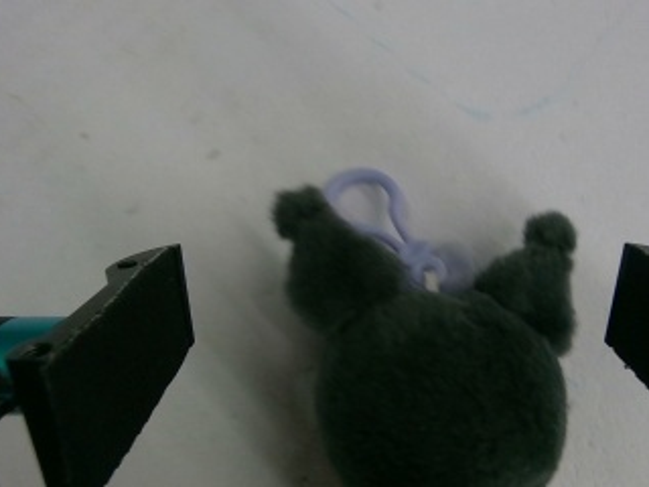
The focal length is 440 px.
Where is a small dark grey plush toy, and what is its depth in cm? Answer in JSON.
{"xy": [441, 390], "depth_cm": 9.4}
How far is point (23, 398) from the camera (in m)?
0.054
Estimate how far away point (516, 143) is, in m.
0.166
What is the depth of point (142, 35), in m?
0.160
